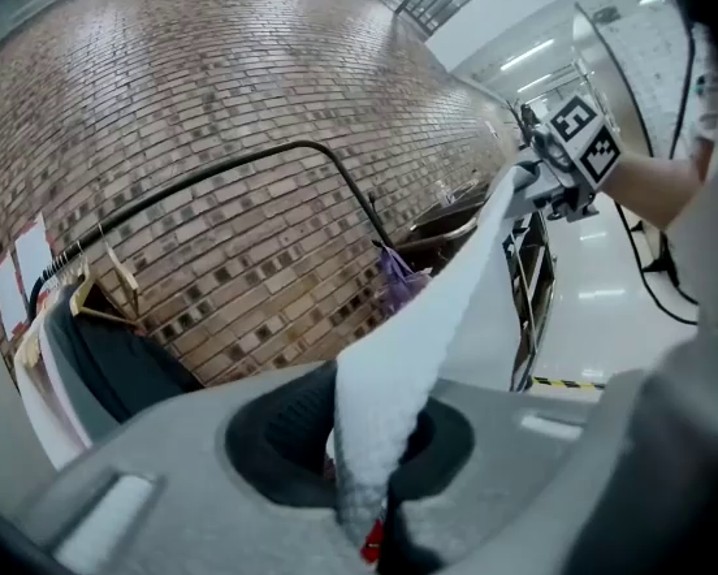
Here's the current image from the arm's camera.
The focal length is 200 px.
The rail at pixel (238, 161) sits 40 cm from the camera.
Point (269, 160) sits 63 cm from the camera.
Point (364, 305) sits 85 cm from the camera.
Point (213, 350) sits 54 cm from the camera.
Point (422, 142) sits 113 cm from the camera.
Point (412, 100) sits 113 cm from the camera.
